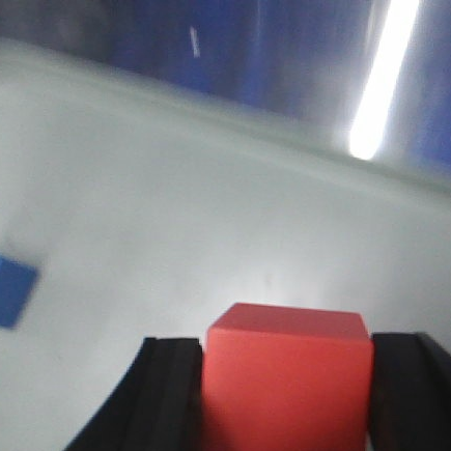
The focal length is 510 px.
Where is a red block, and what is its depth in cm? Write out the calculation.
Location: (287, 370)
Edges: (202, 395), (367, 409)
Size in pixels = √((367 − 202)² + (409 − 395)²) = 166 px
Physical size ≈ 3.2 cm
Distance = focal length × physical size ÷ size in pixels = 510 × 3.2 ÷ 166 = 9.8 cm
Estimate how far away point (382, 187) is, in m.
0.283
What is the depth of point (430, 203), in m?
0.277
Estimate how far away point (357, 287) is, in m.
0.270
